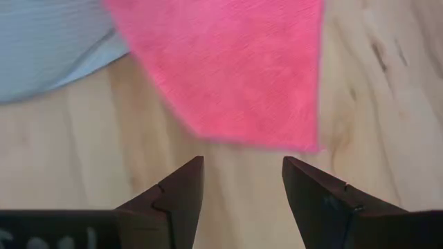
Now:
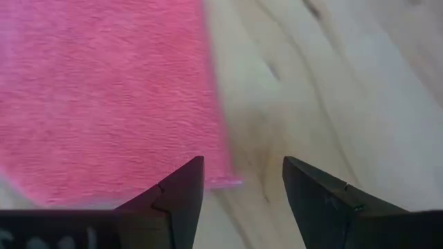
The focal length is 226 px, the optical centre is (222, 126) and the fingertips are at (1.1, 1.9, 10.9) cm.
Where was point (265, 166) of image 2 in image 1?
[335, 149]
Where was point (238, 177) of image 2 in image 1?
[324, 147]
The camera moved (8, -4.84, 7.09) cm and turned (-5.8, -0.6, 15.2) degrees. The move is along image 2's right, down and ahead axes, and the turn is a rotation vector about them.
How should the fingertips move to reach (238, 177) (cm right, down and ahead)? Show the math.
Match in image 1: (324, 147)
Lens distortion: small
With the camera's turn undone = (324, 147) rotated by (5.8, 0.6, -15.2) degrees = (326, 96)
Parallax in x = 326 - 238 = 88 px
Pixels from centre = 326 - 222 = 104 px
Depth = (focal length * move right - pixels from centre * move ahead) / parallax = (226 * 8 - 104 * 7.09) / 88 = (1808 - 737.36) / 88 = 1070.64 / 88 = 12.2 cm
Right of the camera = (x - centre x) * depth / focal length = (238 - 222) * 12.2 / 226 = 0.9 cm
Down from the camera = (y - centre y) * depth / focal length = (177 - 126) * 12.2 / 226 = 2.8 cm
Offset = (right, down, depth) - fingertips = (0.9, 2.8, 12.2) - (1.1, 1.9, 10.9) = (-0.2, 0.9, 1.3) cm
Between the fingers? maybe
